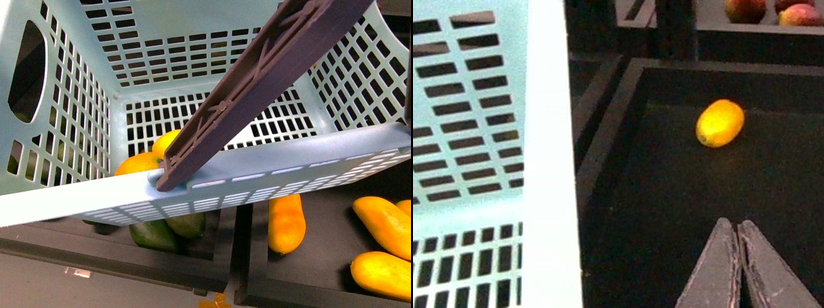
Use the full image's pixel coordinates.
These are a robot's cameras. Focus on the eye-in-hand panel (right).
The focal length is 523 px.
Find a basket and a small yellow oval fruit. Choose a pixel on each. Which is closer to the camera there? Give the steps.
Basket: pixel (431, 142), depth: about 35.9 cm
Small yellow oval fruit: pixel (718, 122), depth: about 75.1 cm
Depths: 35.9 < 75.1
Answer: basket
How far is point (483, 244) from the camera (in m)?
0.380
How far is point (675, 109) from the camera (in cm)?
81.8
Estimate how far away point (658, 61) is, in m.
0.824
